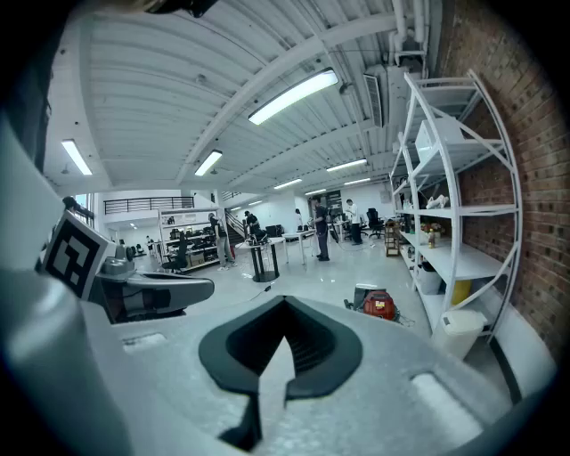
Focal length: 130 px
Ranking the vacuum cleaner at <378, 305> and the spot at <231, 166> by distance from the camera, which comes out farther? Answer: the spot at <231, 166>
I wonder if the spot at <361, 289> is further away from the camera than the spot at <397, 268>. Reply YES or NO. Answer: NO
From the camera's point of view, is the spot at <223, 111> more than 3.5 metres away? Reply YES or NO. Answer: NO
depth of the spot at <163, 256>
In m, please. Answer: approximately 2.72 metres
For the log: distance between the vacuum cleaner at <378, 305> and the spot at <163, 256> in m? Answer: approximately 4.28 metres
